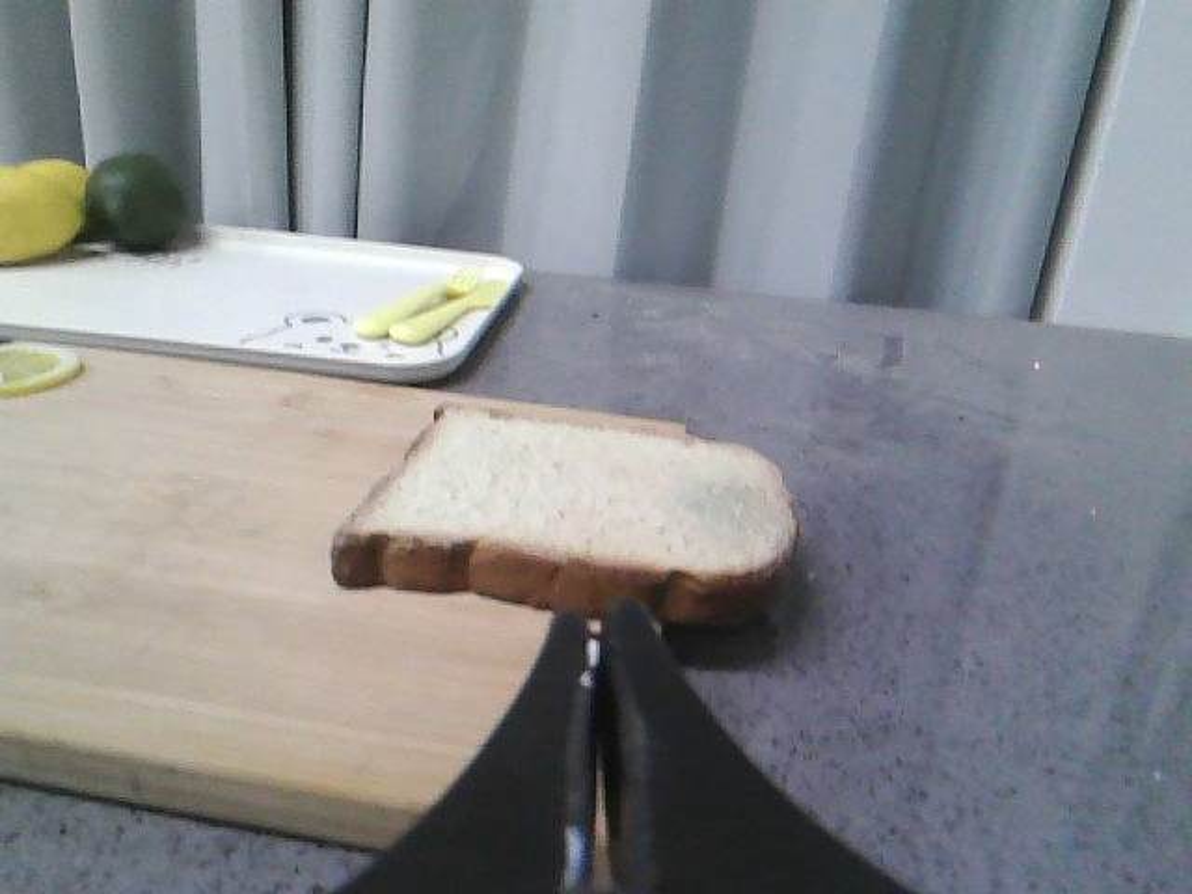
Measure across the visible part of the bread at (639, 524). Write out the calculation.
Actual span ≈ 13.6 cm
Endpoints: (370, 492), (794, 543)
Apparent span = √((794 - 370)² + (543 - 492)²) = 427 px
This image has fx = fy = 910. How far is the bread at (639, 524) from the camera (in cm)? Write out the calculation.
Distance from the camera = focal length × actual span / apparent span = 910 × 13.6 / 427 = 29.0 cm
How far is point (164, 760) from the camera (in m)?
0.209
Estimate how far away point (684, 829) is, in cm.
6.7
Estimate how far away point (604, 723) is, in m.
0.089
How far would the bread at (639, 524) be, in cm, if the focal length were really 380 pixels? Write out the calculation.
Distance from the camera = focal length × actual span / apparent span = 380 × 13.6 / 427 = 12.1 cm
